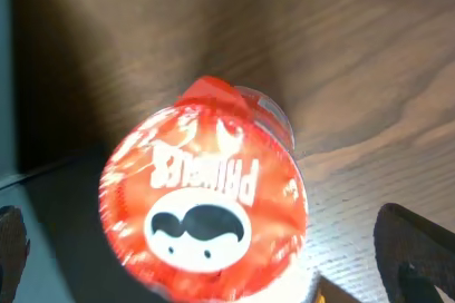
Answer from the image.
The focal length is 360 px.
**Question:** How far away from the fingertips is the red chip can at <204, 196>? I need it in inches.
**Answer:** 1.2

